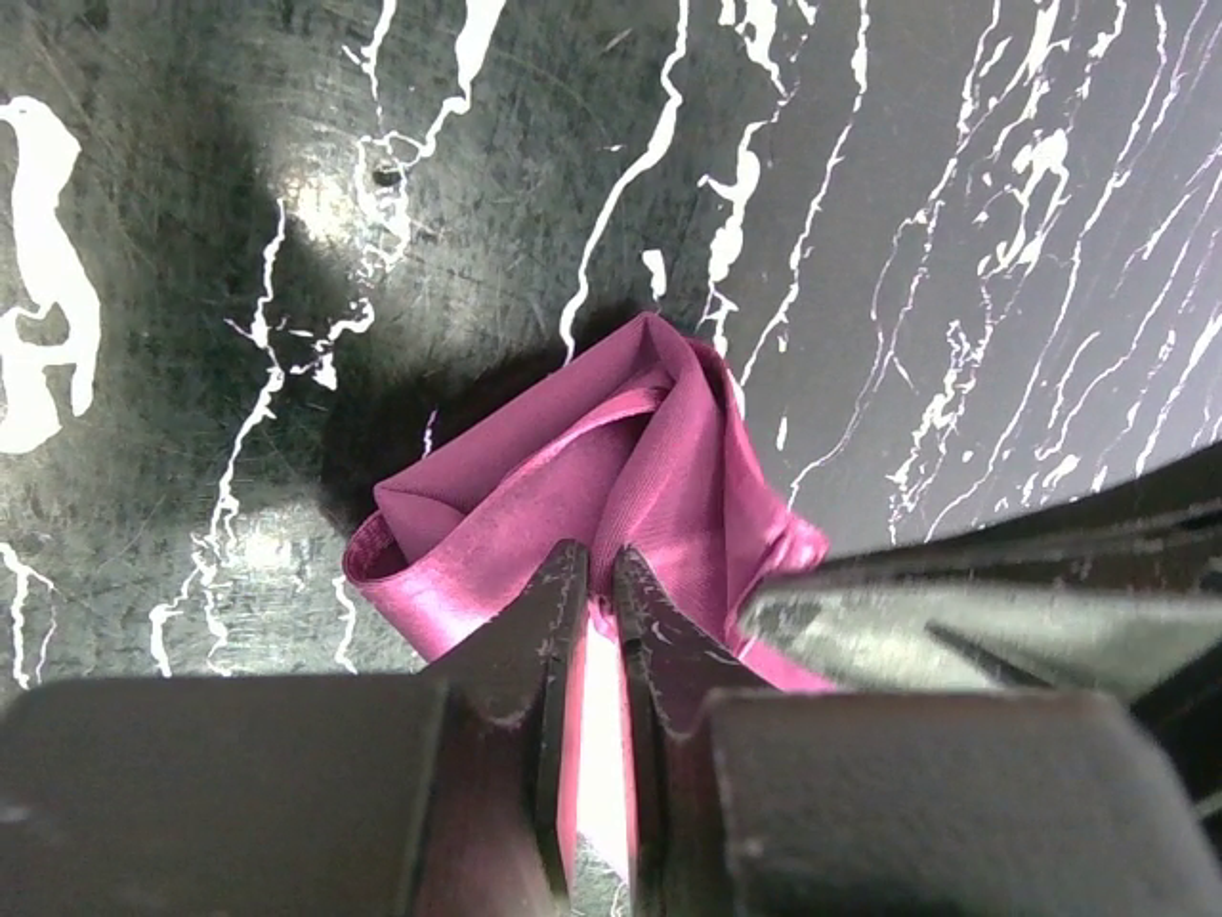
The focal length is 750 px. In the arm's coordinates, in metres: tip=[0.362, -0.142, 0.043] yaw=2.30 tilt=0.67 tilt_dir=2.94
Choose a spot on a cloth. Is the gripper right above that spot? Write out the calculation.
Cloth: pixel (625, 449)
Going straight down, the gripper lands at: (604, 562)
Offset right in the image ≈ 0.011 m
Offset up in the image ≈ 0.018 m
Image right, in the arm's axes = (cos(yaw), sin(yaw)) = (cos(2.30), sin(2.30)) = (-0.666, 0.746)
Image up, in the arm's axes = (-sin(yaw), cos(yaw)) = (-0.746, -0.666)
Move = offset right · image right + offset up · image up = 0.011 · (-0.666, 0.746) + 0.018 · (-0.746, -0.666) = (-0.021, -0.004) m
Target = tip + move = (0.362, -0.142) + (-0.021, -0.004) = (0.341, -0.146) m
Length of the move = √((-0.021)² + (-0.004)²) = 0.021 m
Lined up (within 0.02 m)? 0.021 ≥ 0.02, so no
